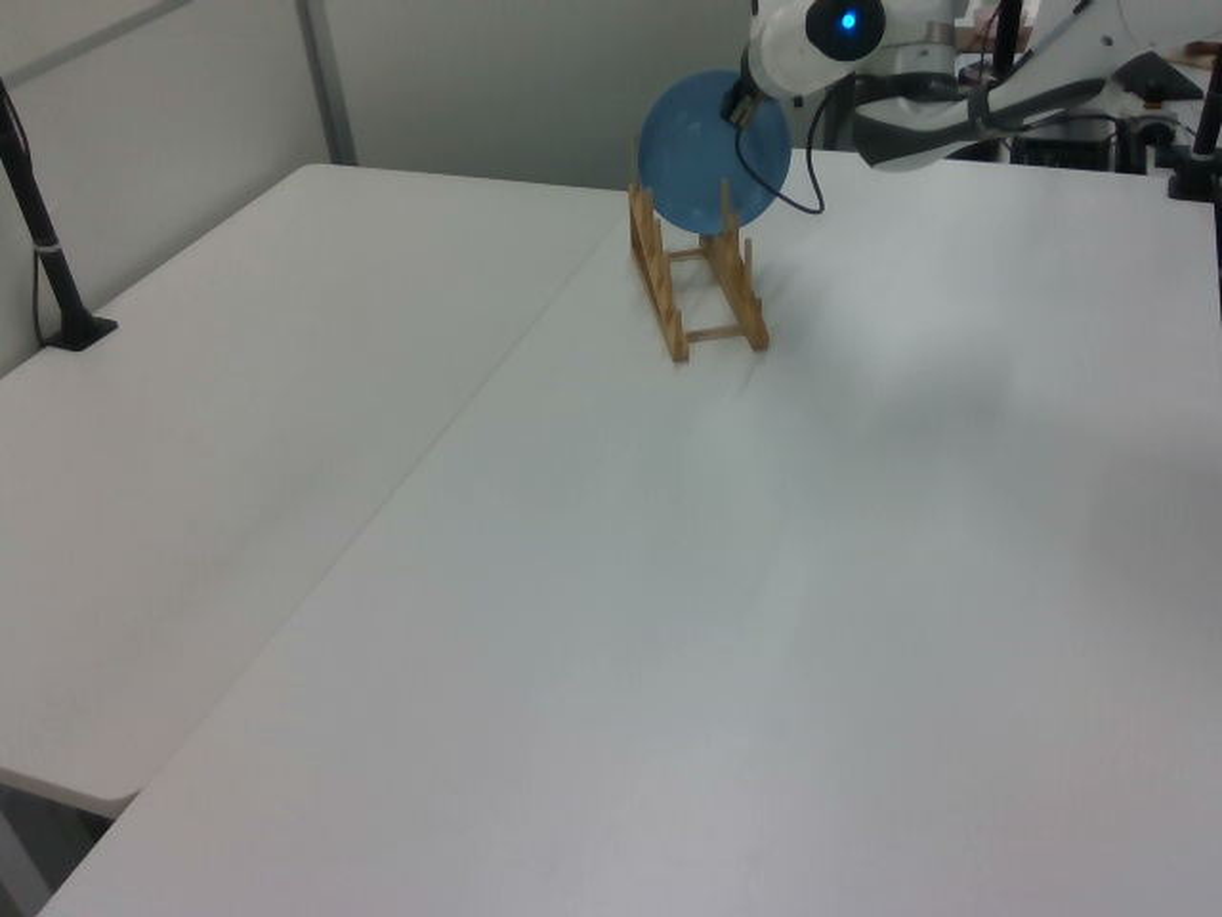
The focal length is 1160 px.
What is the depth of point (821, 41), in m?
1.072
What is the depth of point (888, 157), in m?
1.148
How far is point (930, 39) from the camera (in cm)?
111.4
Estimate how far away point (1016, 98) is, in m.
1.030
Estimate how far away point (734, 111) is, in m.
1.321
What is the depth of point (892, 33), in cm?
108.4
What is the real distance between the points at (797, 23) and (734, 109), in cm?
23.9
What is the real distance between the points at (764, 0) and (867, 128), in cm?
17.9
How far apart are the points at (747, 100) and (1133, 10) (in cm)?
47.6
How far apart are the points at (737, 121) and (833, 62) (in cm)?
25.4
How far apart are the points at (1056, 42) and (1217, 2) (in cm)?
13.0
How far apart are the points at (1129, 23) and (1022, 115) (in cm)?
12.6
